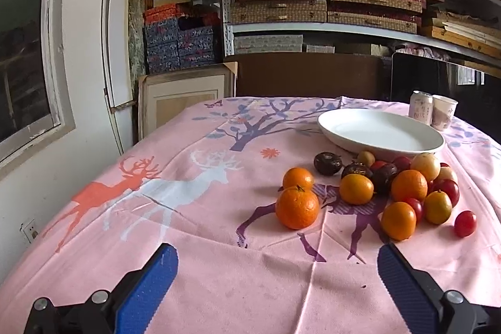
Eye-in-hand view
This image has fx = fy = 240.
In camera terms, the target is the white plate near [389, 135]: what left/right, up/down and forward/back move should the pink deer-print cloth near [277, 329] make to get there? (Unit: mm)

236 millimetres to the right, 196 millimetres up and 319 millimetres forward

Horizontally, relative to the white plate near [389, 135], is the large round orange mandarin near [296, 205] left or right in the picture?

left

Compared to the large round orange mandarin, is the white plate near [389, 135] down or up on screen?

up

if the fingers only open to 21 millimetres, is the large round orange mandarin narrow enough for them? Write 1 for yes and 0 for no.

0

